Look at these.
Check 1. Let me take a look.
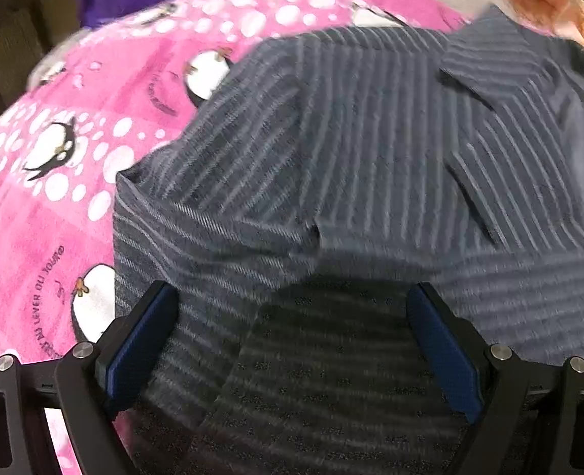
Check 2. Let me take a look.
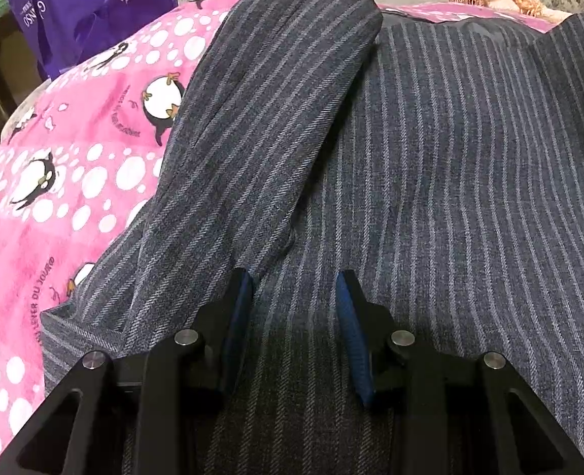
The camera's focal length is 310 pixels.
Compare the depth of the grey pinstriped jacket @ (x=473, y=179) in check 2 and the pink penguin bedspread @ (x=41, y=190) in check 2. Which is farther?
pink penguin bedspread

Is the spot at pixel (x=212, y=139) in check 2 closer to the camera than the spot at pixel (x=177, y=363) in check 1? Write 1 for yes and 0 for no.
0

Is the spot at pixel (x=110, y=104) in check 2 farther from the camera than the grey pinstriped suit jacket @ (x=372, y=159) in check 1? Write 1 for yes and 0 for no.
1

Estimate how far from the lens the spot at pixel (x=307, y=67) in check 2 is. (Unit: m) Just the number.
0.122

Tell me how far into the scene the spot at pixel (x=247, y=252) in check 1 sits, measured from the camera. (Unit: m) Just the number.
0.099

